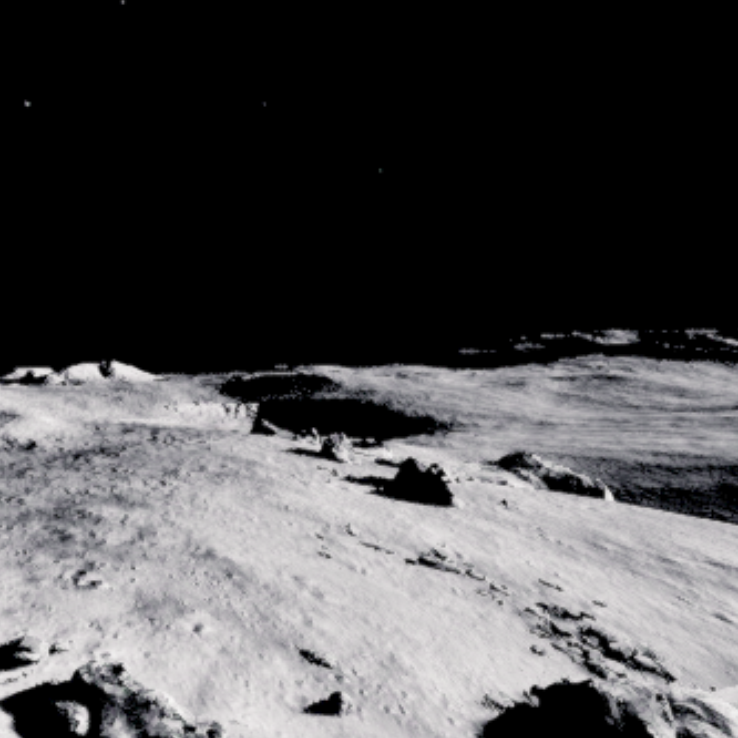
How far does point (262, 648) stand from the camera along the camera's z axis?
66.5 feet

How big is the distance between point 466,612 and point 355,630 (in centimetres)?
730

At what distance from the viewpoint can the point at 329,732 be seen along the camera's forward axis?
16509mm

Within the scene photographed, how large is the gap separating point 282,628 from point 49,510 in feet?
55.2

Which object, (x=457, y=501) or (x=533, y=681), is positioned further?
(x=457, y=501)

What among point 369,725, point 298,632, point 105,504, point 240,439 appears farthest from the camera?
point 240,439

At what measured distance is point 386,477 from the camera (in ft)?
201

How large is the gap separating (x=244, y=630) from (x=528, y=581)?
773 inches

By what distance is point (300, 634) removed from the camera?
22101 millimetres

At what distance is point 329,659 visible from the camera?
2040 cm

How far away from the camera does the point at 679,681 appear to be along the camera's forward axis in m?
29.3

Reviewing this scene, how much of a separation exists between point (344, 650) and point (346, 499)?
81.8 feet

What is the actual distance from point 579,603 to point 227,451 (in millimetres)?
31884

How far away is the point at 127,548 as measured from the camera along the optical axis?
27466 mm

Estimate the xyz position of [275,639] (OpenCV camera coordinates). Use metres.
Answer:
(-2.87, 7.77, 21.20)

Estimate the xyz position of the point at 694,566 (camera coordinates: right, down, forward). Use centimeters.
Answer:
(1928, 1180, 4748)

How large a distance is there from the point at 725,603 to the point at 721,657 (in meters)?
8.41

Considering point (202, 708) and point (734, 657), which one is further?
point (734, 657)

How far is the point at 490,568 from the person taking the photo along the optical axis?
37.9 metres

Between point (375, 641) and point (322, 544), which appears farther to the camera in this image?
point (322, 544)

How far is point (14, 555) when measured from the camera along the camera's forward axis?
2485 centimetres

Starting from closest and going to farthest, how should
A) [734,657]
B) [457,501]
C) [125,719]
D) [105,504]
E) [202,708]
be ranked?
[125,719], [202,708], [734,657], [105,504], [457,501]

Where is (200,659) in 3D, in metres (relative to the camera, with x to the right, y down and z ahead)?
(-4.36, 7.25, 18.20)
